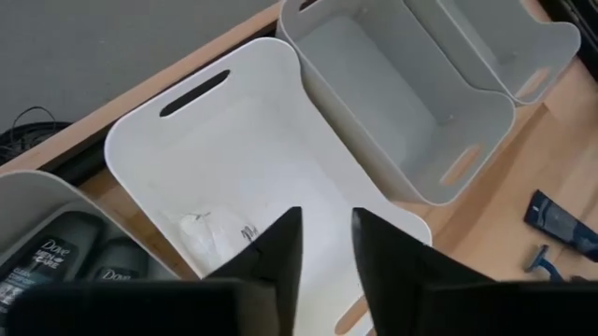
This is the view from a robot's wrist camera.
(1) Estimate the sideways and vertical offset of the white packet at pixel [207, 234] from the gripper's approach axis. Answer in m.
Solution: 0.064 m left, 0.038 m down
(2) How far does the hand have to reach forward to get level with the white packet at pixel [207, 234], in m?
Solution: 0.053 m
